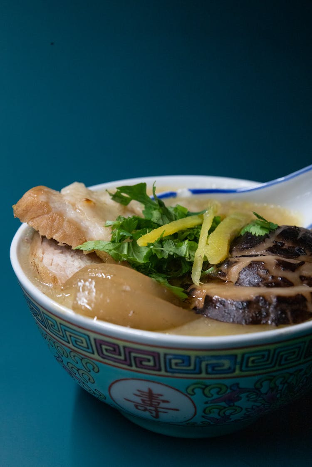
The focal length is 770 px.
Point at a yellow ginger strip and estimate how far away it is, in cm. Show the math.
Location: (202, 245)
Endpoints: (194, 283), (211, 207)
Size in pixels = √((211 − 194)² + (283 − 207)²) = 78 px
Actual size ≈ 3.3 cm
Depth = focal length × actual size / size in pixels = 770 × 3.3 / 78 = 32.6 cm
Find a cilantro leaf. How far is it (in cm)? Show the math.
Location: (259, 226)
Endpoints: (241, 229), (277, 224)
Size in pixels = √((277 − 241)² + (229 − 224)²) = 36 px
Actual size ≈ 1.6 cm
Depth = focal length × actual size / size in pixels = 770 × 1.6 / 36 = 34.2 cm
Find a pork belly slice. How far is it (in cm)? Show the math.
Location: (71, 213)
Endpoints: (13, 209), (139, 214)
Size in pixels = √((139 − 13)² + (214 − 209)²) = 126 px
Actual size ≈ 5.6 cm
Depth = focal length × actual size / size in pixels = 770 × 5.6 / 126 = 34.2 cm
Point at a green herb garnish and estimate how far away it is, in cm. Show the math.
Location: (157, 251)
Endpoints: (111, 195), (191, 267)
Size in pixels = √((191 − 111)² + (267 − 195)²) = 108 px
Actual size ≈ 4.6 cm
Depth = focal length × actual size / size in pixels = 770 × 4.6 / 108 = 32.8 cm
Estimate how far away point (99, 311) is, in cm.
28.7
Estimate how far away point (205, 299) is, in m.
0.296
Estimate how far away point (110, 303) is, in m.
0.288
